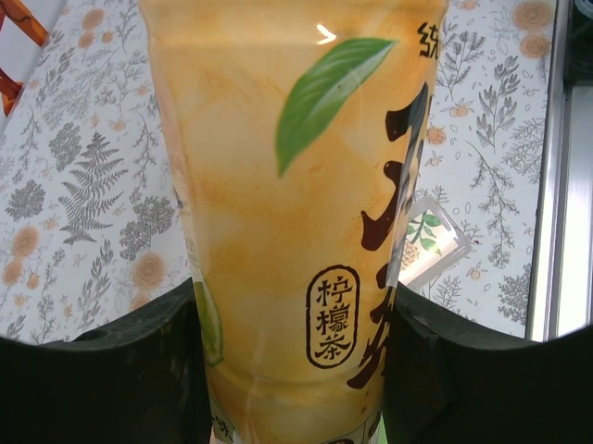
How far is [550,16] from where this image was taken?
0.383 metres

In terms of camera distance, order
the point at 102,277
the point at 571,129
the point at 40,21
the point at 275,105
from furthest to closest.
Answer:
the point at 40,21 → the point at 102,277 → the point at 571,129 → the point at 275,105

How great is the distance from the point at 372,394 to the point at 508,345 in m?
0.041

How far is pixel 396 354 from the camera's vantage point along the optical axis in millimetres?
91

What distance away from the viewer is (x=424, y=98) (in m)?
0.065

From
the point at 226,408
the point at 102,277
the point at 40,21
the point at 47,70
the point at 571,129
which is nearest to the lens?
the point at 226,408

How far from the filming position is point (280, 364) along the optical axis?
79 mm

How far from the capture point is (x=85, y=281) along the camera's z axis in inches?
16.88

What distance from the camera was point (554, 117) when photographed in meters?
0.353

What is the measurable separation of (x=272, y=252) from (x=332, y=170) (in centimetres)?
1.9

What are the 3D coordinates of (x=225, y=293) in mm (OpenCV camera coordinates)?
(-14, 15, 76)

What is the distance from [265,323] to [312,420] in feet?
0.098

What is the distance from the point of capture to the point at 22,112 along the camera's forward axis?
54.2cm

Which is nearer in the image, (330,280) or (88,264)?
(330,280)

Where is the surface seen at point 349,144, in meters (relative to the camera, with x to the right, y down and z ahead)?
(0.009, -0.013, 0.059)

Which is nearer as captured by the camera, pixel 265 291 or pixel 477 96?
pixel 265 291

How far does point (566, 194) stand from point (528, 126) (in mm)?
77

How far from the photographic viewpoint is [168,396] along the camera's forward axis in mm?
78

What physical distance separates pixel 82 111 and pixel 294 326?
55.9 centimetres

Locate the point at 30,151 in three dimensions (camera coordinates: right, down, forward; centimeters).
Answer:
(-37.6, -10.3, 51.4)

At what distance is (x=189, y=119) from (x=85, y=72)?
590mm

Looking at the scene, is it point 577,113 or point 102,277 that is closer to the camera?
point 577,113

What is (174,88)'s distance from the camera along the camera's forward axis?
6.2 cm
